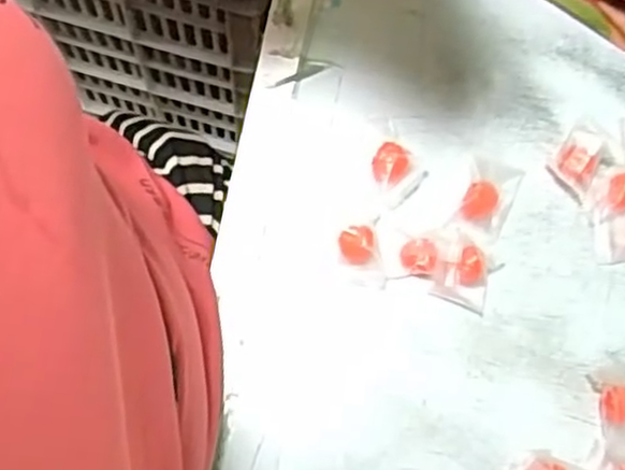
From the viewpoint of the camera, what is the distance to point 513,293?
443mm

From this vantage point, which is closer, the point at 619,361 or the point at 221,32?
the point at 619,361

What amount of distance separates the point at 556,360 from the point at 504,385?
3.4 cm

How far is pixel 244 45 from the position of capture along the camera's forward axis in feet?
2.73

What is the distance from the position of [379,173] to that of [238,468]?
18.7 centimetres

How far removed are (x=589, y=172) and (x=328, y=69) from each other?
0.550ft

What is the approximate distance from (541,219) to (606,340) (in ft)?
0.26

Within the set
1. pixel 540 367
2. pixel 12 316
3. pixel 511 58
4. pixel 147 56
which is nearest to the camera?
pixel 12 316

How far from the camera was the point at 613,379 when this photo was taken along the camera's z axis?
0.43m

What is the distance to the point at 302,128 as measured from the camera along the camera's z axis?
0.46 meters

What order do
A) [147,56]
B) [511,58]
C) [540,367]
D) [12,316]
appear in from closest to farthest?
[12,316], [540,367], [511,58], [147,56]

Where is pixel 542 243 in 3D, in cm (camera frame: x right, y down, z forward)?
(13.6, 0.5, 45.3)

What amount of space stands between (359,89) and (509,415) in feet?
0.70

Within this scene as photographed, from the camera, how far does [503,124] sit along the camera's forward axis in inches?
18.51

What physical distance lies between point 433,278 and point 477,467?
108 millimetres

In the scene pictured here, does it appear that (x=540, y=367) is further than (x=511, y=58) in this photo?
No

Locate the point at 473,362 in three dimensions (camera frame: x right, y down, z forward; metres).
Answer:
(0.091, 0.073, 0.430)

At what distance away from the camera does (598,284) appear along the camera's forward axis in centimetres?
44.7

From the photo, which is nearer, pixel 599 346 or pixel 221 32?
pixel 599 346

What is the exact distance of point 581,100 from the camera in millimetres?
478

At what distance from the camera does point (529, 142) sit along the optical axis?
46.7cm

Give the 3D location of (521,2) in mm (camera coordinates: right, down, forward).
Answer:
(132, -147, 495)

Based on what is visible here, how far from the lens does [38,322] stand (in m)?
0.22
